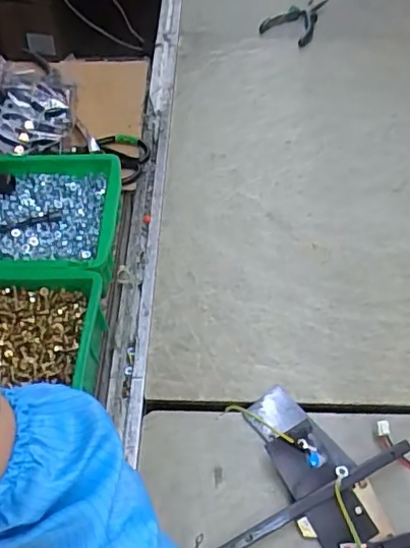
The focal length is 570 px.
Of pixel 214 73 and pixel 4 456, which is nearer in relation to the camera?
pixel 4 456

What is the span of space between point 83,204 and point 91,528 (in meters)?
0.500

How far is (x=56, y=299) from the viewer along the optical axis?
61.4 centimetres

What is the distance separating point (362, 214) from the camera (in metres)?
0.756

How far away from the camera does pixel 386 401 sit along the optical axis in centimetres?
60.2

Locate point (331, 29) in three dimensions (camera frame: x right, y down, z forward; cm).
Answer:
(22.9, -44.4, 103.4)

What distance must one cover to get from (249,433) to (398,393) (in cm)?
16.8

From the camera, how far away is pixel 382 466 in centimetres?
53.3

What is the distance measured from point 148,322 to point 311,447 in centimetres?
23.6

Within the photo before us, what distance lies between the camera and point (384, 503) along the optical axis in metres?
0.535

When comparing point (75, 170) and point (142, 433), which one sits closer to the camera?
point (142, 433)

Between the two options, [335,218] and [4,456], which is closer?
[4,456]

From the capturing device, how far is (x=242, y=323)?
66.0cm

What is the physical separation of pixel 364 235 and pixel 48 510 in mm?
567

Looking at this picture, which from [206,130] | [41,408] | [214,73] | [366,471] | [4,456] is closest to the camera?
[4,456]

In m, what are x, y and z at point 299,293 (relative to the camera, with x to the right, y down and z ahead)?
(0.114, 0.024, 0.685)

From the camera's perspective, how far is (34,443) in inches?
11.07

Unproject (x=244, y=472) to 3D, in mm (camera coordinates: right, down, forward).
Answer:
(39, 196, 558)

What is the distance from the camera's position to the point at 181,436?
0.584 meters

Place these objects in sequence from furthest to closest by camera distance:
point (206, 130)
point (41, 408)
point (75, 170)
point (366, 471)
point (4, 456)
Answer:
point (206, 130)
point (75, 170)
point (366, 471)
point (41, 408)
point (4, 456)

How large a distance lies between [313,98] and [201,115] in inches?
7.41

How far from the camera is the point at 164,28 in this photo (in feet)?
3.323

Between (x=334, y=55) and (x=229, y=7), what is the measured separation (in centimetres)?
27.0
